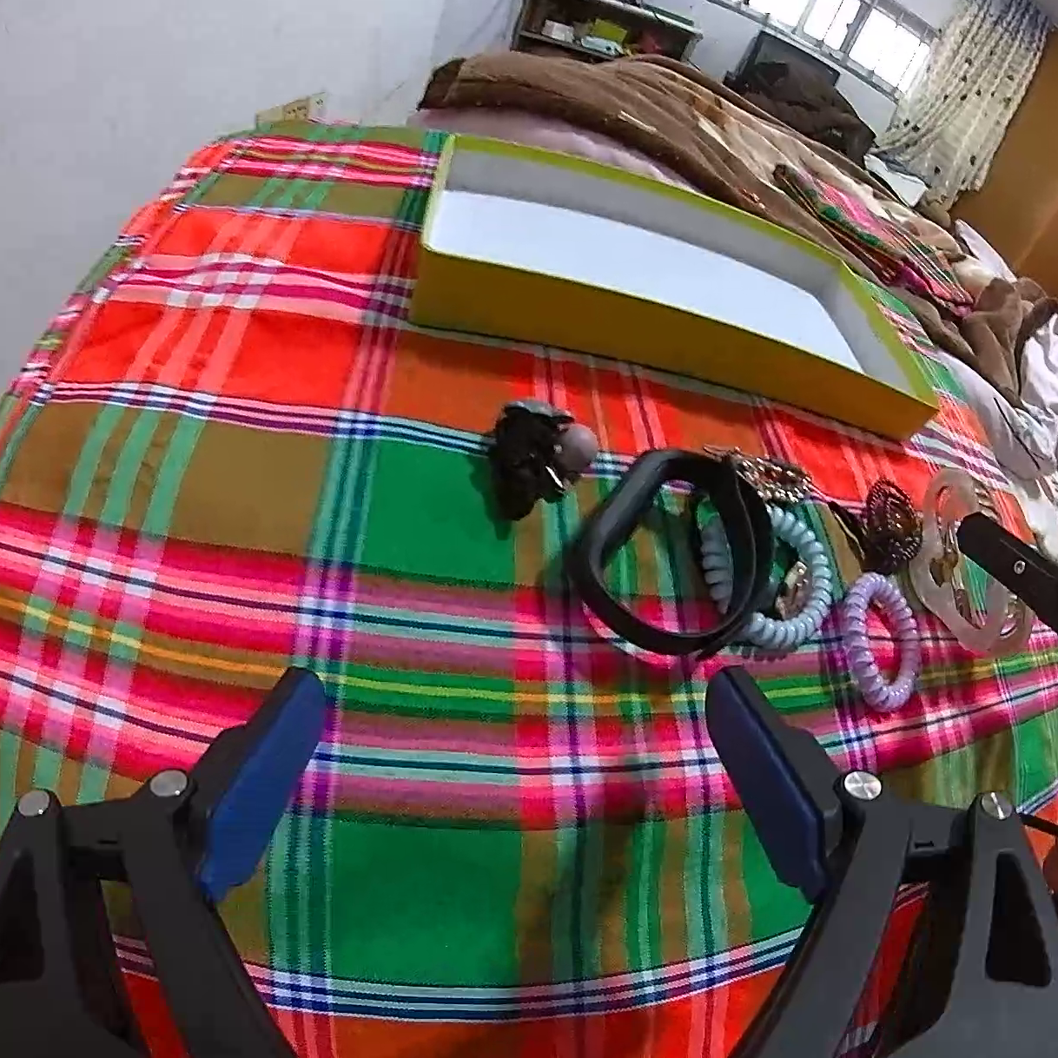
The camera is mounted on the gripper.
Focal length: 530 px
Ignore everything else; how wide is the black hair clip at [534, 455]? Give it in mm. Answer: It measures about 30 millimeters.
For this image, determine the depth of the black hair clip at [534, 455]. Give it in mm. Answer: About 155 millimeters.
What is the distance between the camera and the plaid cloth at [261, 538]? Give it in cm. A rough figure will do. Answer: Approximately 13 centimeters.
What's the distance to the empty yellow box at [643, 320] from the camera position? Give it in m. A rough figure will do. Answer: Close to 0.19 meters.
